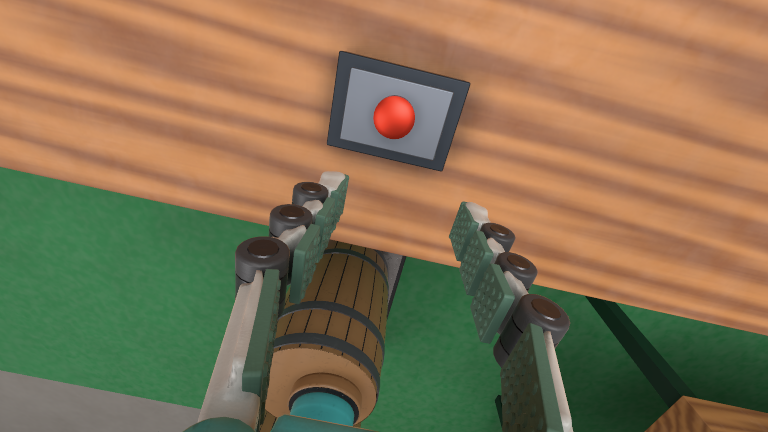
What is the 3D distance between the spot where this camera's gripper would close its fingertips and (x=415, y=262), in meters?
1.422

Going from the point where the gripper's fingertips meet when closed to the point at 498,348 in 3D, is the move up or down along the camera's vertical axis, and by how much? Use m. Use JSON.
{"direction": "down", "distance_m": 0.040}

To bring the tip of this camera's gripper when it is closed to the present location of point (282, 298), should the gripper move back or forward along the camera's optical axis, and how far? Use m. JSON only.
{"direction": "back", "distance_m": 0.053}

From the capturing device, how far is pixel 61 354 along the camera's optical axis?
204.6 centimetres

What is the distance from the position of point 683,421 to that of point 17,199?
2.800 m

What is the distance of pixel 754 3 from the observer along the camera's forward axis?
30.8cm

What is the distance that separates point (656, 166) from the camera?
38.6cm

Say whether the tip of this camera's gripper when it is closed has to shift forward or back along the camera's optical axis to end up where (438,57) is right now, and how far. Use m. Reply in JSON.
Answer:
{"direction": "forward", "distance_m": 0.198}

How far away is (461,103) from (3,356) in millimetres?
3340

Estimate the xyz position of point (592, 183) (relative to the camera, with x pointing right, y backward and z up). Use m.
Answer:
(0.267, -0.400, 0.042)

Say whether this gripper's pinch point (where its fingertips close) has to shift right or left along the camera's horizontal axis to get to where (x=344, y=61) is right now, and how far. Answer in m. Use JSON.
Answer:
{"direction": "left", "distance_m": 0.049}

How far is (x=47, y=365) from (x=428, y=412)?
258.3cm

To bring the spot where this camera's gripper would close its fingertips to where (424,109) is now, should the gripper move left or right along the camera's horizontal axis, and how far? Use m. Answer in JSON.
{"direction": "right", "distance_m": 0.035}

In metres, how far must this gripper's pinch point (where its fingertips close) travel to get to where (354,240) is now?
0.318

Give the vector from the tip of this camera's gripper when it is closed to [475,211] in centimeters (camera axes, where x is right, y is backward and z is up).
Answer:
(3.6, -0.1, 0.5)

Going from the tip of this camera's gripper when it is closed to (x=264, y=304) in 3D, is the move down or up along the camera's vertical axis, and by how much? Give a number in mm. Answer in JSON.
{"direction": "down", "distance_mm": 18}

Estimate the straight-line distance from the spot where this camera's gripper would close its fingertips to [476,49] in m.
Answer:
0.282

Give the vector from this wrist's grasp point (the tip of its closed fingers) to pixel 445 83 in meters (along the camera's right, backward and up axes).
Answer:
(0.056, -0.176, 0.141)

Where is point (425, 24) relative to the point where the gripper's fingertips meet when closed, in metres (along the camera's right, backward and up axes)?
(0.036, -0.184, 0.208)

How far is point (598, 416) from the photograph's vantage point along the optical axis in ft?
6.518
